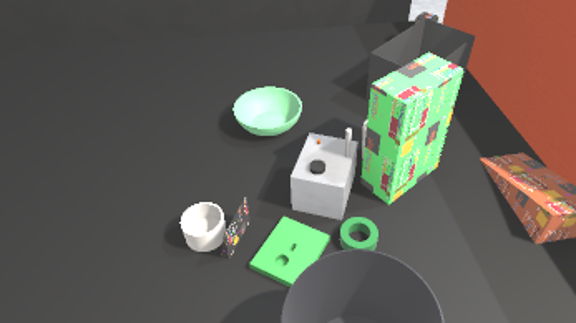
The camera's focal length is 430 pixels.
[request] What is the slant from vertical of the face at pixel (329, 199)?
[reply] 0°
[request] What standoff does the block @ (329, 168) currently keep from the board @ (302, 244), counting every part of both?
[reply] 2.4cm
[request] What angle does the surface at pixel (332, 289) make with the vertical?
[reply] 9°
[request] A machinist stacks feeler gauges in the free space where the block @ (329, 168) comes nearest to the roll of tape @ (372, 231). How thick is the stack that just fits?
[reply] 1.5cm
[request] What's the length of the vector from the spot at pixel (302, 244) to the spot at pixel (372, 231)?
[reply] 10.0cm
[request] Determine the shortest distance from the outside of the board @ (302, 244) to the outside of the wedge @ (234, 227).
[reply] 3.3cm
